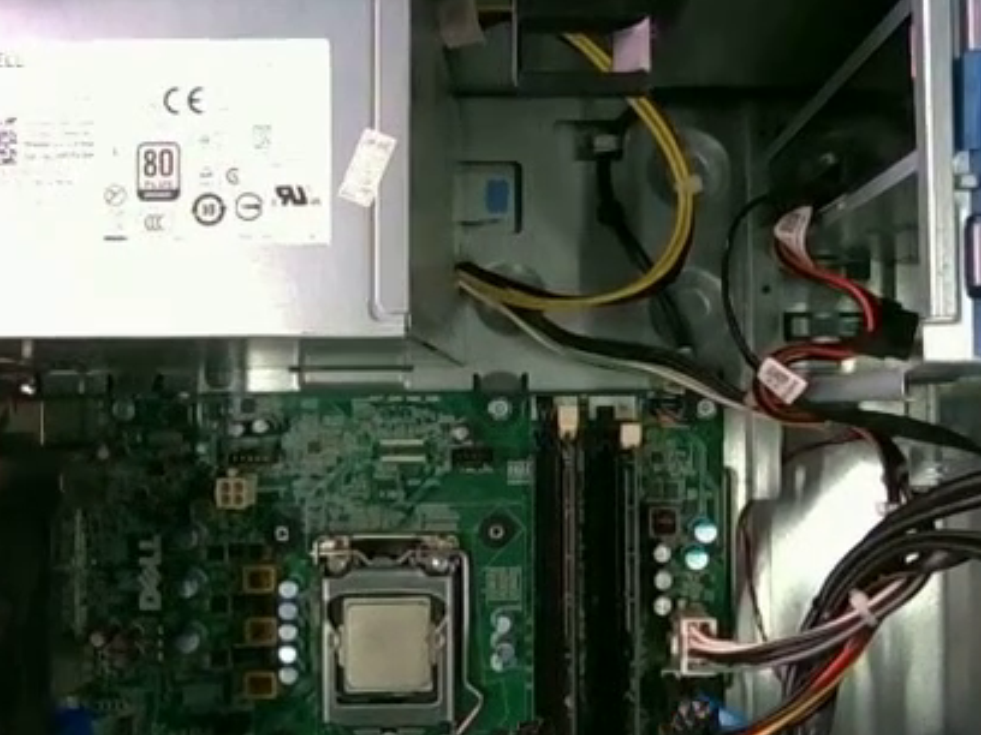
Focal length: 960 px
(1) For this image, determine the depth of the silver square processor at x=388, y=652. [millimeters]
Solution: Depth: 329 millimeters.
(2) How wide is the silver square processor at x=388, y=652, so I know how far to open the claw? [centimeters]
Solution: It's about 3.2 centimeters across.
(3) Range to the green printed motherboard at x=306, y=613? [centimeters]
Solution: Around 33.3 centimeters.
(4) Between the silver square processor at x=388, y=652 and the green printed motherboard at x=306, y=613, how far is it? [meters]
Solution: Around 0.032 meters, point to point.
